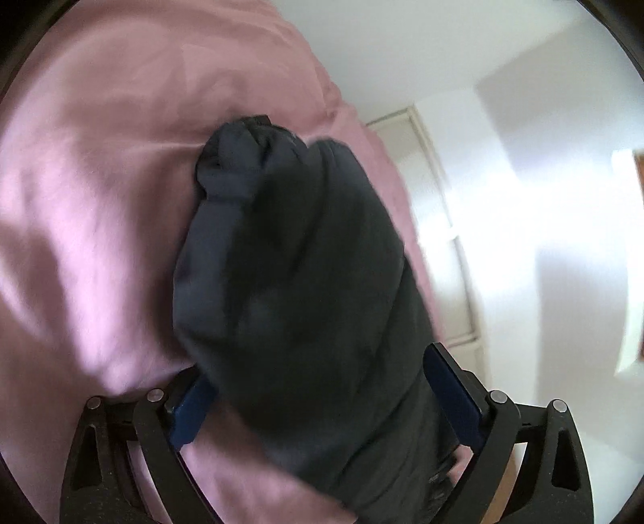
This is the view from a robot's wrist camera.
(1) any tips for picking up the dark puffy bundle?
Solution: Pinch a good fold of the fabric and lift slowly so it doesn't slip or snag.
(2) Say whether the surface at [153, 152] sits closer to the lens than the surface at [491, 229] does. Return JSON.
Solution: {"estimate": true}
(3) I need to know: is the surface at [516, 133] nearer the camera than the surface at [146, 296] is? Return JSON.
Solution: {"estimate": false}
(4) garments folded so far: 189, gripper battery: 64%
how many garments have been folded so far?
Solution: 189 garments have been folded so far.
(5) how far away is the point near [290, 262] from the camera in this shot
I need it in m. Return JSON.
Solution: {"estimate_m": 0.098}
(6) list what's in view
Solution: A dark puffy garment-like bundle on pink fabric, a pale door, white walls and the two gripper fingers.
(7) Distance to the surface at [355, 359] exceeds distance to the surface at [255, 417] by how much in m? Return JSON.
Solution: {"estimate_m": 0.029}
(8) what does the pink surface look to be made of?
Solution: soft woven fabric
